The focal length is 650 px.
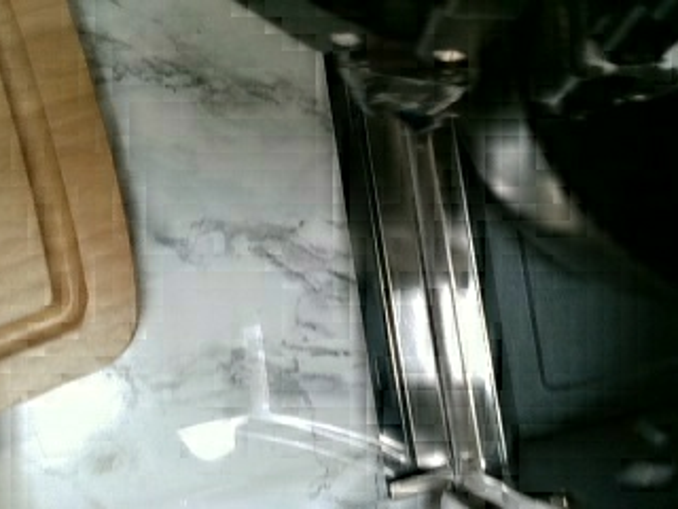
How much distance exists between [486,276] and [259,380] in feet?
0.293

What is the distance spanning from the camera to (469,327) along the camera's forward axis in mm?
221

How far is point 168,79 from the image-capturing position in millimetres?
232

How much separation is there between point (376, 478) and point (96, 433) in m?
0.102

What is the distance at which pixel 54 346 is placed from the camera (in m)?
0.203

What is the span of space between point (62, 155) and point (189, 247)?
0.051 meters

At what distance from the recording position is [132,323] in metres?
0.210

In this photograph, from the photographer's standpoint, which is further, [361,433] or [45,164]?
[361,433]

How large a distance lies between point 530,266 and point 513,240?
0.039 ft

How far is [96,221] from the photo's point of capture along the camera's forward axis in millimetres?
207

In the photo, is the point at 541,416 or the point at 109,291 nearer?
the point at 109,291

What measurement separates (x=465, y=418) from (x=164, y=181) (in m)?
0.132

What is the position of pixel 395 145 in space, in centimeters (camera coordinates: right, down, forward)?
(1.9, -3.7, 21.8)

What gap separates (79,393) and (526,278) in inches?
6.30

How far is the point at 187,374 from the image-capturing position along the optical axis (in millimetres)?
230

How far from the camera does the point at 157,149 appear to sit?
9.06 inches

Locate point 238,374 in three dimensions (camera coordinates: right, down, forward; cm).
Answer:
(-3.6, 4.3, 23.6)

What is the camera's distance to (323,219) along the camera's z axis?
249mm

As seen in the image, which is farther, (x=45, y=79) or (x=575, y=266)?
(x=575, y=266)

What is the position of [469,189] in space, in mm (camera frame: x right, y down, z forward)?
(45, -22, 223)

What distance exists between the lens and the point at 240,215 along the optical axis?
239 millimetres
